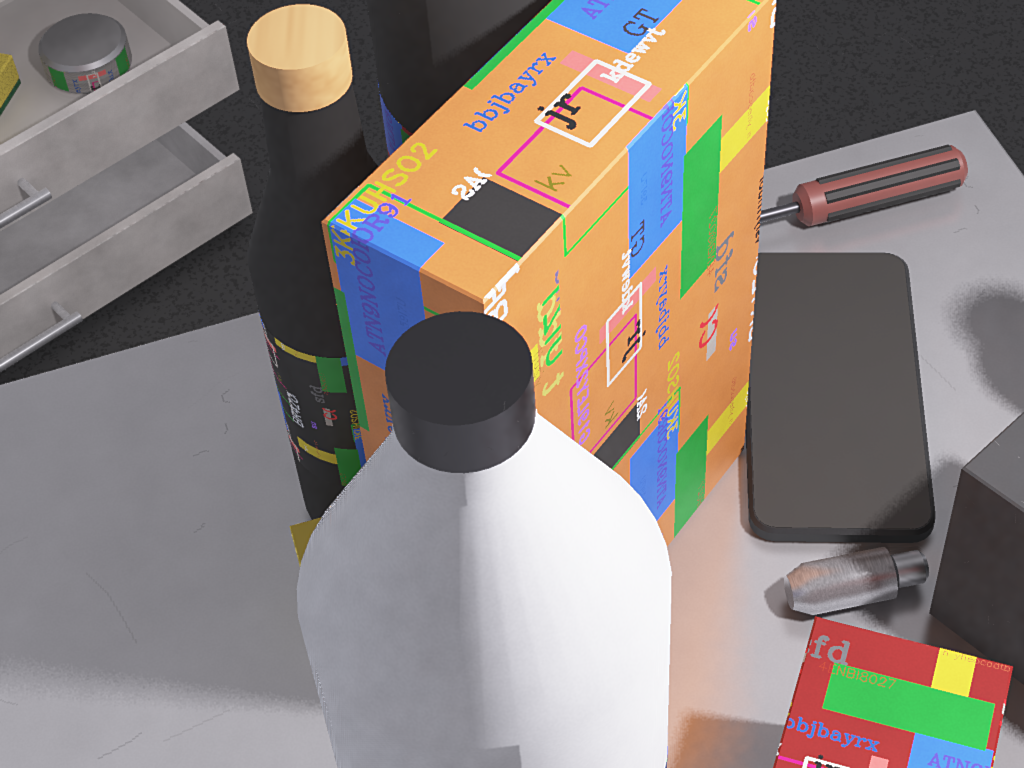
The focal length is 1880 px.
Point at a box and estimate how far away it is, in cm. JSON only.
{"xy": [585, 232], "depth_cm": 53.2}
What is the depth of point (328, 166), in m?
0.592
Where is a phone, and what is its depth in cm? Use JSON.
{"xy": [836, 402], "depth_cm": 75.3}
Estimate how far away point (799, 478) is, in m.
0.730
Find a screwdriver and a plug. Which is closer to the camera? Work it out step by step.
Screwdriver: pixel (875, 186), depth ≈ 81.4 cm
Plug: pixel (853, 579), depth ≈ 68.8 cm
Compare the depths: 68.8 < 81.4
Closer to the camera: plug
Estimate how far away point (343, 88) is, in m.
0.576
